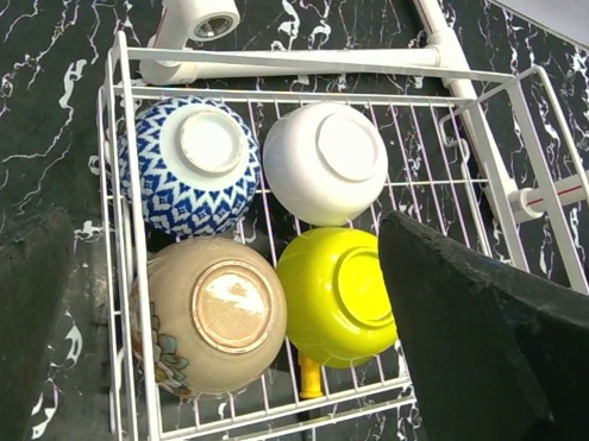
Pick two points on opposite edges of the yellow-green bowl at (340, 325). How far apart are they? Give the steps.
Actual size: about 10.2 cm
Edges: (319, 229), (349, 365)
Size in the image = sqrt((349 - 319)^2 + (365 - 229)^2) = 139 px
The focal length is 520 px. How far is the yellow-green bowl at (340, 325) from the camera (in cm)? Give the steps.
Distance from the camera = focal length * actual size / size in the image = 520 * 10.2 / 139 = 38.2 cm
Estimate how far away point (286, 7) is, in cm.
57.6
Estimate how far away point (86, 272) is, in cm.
40.3
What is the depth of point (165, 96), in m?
0.428
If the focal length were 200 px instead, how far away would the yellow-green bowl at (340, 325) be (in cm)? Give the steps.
Distance from the camera = focal length * actual size / size in the image = 200 * 10.2 / 139 = 14.7 cm
